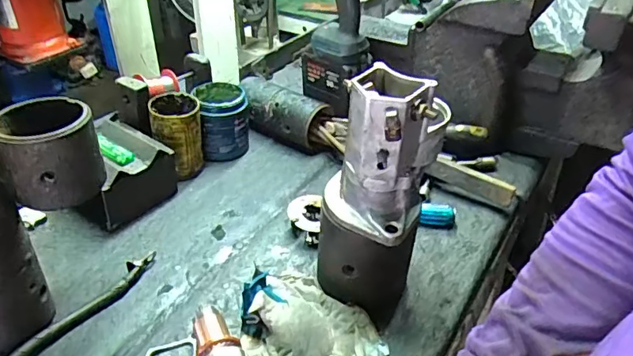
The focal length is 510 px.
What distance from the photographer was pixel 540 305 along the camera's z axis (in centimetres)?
36.0

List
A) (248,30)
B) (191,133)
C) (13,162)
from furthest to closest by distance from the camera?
(248,30), (191,133), (13,162)

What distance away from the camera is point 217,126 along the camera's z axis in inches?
31.61

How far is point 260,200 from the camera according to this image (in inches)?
29.88

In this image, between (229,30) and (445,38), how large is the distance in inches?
19.41

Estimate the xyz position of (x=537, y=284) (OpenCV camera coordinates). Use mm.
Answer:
(160, 77, 370)

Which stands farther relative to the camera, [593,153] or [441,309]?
[593,153]

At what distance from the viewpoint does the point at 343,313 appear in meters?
0.59

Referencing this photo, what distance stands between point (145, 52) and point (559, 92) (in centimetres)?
102.3

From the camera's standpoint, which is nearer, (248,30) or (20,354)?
(20,354)

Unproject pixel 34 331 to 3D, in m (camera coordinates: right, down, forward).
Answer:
(-0.296, 0.161, 0.537)

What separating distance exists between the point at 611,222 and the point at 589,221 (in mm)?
14

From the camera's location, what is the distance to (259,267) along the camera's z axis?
2.147ft

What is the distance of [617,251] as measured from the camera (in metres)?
0.35

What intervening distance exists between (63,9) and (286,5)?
0.88m

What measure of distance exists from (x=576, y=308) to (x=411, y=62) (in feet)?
1.90

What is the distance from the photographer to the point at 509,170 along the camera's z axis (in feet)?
2.70

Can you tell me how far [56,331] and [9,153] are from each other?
208 millimetres

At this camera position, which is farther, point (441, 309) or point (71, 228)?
point (71, 228)

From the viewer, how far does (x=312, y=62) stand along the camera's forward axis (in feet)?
2.93

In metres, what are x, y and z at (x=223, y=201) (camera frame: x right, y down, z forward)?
(-0.138, 0.035, 0.761)

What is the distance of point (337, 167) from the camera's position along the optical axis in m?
0.85

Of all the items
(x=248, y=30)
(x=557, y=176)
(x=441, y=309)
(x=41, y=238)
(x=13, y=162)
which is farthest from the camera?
(x=248, y=30)
